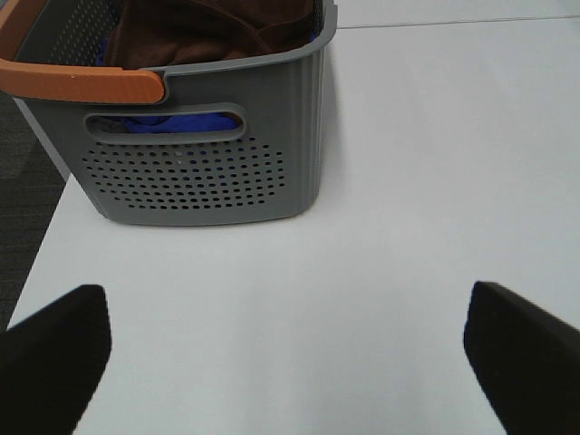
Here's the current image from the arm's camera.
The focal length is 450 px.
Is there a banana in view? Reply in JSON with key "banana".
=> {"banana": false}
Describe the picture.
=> A plastic laundry basket with an orange handle, holding dark brown and blue fabric, sits on a white surface, with the dark gripper tips at the lower edges.
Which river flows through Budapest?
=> The Danube
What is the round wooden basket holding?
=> The basket is grey plastic, not wooden; it holds cloth.
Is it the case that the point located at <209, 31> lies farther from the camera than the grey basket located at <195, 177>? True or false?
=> true
